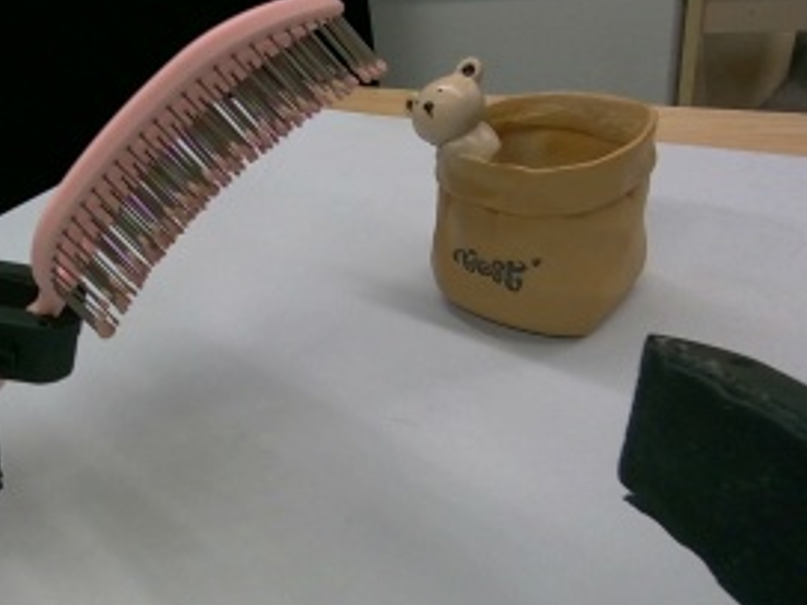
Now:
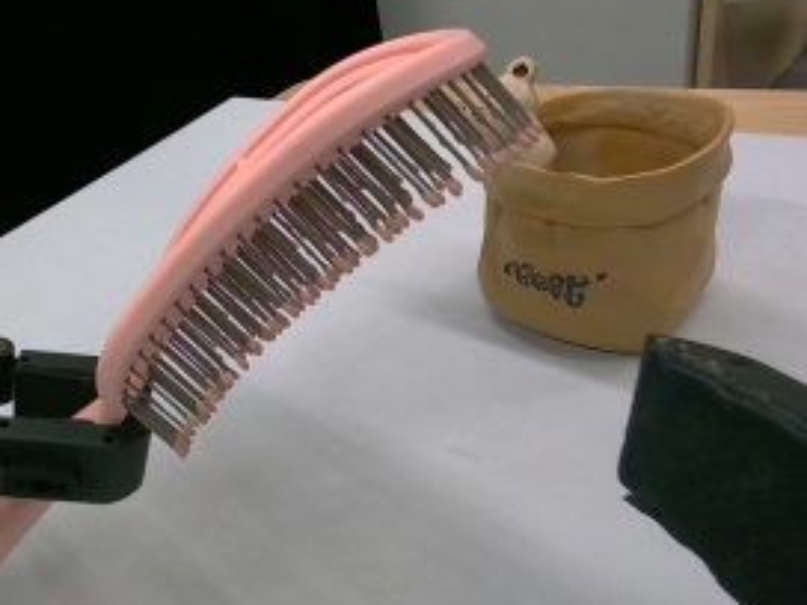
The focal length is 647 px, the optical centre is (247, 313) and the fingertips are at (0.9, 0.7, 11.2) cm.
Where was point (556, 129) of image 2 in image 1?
[505, 128]
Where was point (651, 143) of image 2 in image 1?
[591, 145]
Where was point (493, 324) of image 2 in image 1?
[444, 310]
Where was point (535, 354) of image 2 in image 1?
[479, 336]
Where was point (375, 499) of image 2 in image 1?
[319, 457]
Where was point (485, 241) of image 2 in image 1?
[437, 231]
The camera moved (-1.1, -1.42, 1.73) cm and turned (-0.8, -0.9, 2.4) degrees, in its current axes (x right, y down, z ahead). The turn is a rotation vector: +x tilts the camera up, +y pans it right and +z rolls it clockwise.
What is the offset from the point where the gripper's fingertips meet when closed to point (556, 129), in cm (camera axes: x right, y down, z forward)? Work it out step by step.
Same point in image 1: (505, 128)
Lens distortion: small
Without the rotation = (505, 128) rotated by (0.8, 0.9, -2.4) degrees = (510, 106)
Disparity in x = 510 − 556 = -46 px
Pixels from centre = 510 − 247 = 263 px
Depth = (focal length × move right − pixels from centre × move ahead) / disparity = (647 × (-1.1) − 263 × 1.73) / (-46) = (-711.7 − 454.99) / (-46) = -1166.69 / (-46) = 25.4 cm
Right of the camera = (x − centre x) × depth / focal length = (556 − 247) × 25.4 / 647 = 12.1 cm
Down from the camera = (y − centre y) × depth / focal length = (129 − 313) × 25.4 / 647 = -7.2 cm
From the fingertips = (right, down, depth) − fingertips = (12.1, -7.2, 25.4) − (0.9, 0.7, 11.2) = (11.2, -7.9, 14.2) cm
Would closing now pinch that exact spot? no
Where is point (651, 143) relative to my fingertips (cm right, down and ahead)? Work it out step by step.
Same point in image 1: (591, 145)
Lens distortion: small
Without the rotation = (591, 145) rotated by (0.8, 0.9, -2.4) degrees = (598, 119)
Disparity in x = 598 − 651 = -53 px
Pixels from centre = 598 − 247 = 351 px
Depth = (focal length × move right − pixels from centre × move ahead) / disparity = (647 × (-1.1) − 351 × 1.73) / (-53) = (-711.7 − 607.23) / (-53) = -1318.93 / (-53) = 24.9 cm
Right of the camera ≈ 15.7 cm
Down from the camera ≈ -6.6 cm
From the fingertips = (right, down, depth) − fingertips = (15.7, -6.6, 24.9) − (0.9, 0.7, 11.2) = (14.8, -7.3, 13.7) cm
Would closing now pinch that exact spot? no
